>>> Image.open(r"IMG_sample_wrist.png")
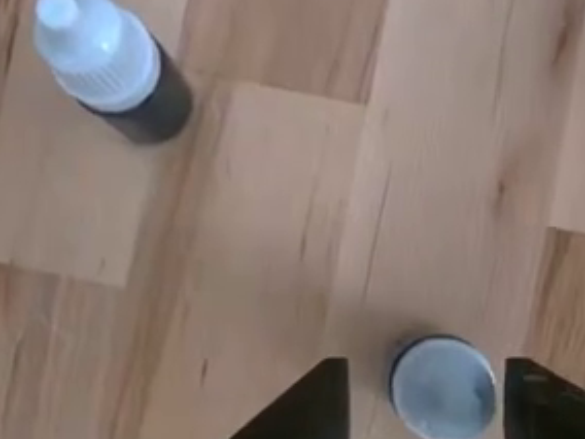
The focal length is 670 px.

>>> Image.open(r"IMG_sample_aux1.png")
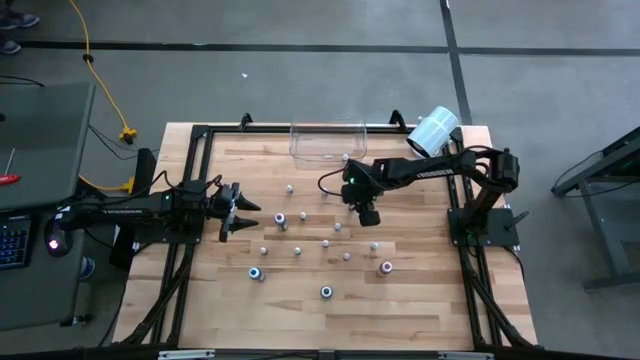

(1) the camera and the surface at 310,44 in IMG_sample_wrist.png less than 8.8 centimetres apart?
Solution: nope
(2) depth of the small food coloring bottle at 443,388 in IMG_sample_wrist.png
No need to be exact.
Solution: The small food coloring bottle at 443,388 in IMG_sample_wrist.png has a depth from the camera of 11 centimetres.
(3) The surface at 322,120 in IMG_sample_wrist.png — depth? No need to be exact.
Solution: The range from the camera to the surface at 322,120 in IMG_sample_wrist.png is 15 centimetres.
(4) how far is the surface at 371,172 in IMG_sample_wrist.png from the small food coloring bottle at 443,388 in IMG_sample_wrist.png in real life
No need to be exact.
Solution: The estimated distance from the surface at 371,172 in IMG_sample_wrist.png to the small food coloring bottle at 443,388 in IMG_sample_wrist.png is 6 centimetres.
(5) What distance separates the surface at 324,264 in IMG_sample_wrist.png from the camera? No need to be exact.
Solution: The depth of the surface at 324,264 in IMG_sample_wrist.png is 14 centimetres.
